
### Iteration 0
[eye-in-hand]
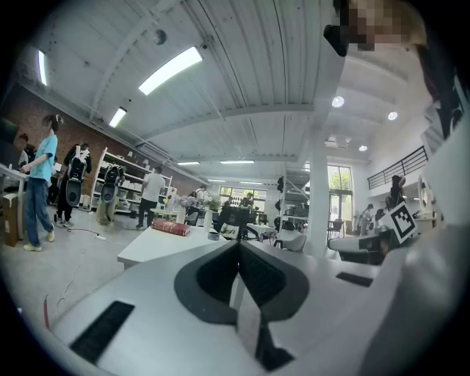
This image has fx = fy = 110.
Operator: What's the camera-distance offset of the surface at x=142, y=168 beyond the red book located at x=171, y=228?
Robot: The surface at x=142, y=168 sits 2.70 metres further back.
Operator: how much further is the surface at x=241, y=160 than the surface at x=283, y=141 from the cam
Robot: 0.78 metres.
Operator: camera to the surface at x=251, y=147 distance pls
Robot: Approximately 3.30 metres.
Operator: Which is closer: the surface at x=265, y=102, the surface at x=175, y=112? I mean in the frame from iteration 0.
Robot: The surface at x=265, y=102.

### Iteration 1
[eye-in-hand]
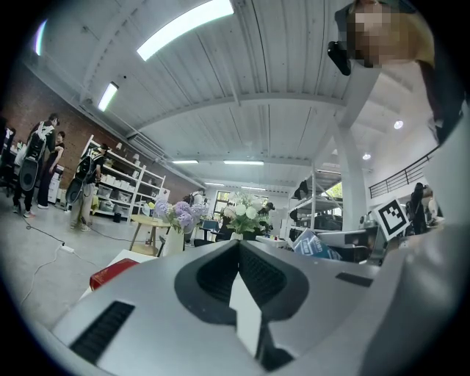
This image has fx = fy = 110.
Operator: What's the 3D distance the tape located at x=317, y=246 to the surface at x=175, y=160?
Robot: Roughly 4.42 metres.
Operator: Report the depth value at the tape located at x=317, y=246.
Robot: The depth is 0.14 metres.
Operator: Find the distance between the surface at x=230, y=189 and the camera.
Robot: Close to 5.14 metres.
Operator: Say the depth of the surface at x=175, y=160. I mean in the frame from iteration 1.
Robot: I'd estimate 3.71 metres.
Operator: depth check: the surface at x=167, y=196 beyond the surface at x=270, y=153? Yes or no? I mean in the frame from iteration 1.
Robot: yes
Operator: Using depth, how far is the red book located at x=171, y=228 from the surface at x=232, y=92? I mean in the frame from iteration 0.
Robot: My estimate is 2.19 metres.
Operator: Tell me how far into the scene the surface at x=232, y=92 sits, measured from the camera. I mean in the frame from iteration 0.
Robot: Depth: 1.60 metres.
